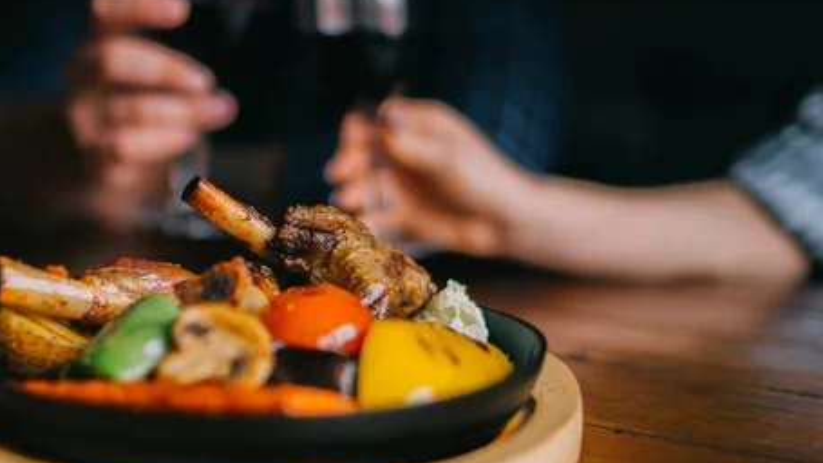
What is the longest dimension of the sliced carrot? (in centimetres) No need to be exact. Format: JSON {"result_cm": 13}
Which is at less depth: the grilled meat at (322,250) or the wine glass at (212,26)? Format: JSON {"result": "grilled meat"}
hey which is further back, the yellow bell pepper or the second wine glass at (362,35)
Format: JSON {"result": "second wine glass"}
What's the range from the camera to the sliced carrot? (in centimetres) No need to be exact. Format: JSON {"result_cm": 68}
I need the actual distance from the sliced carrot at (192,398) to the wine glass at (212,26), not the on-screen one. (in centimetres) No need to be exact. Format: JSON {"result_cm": 62}
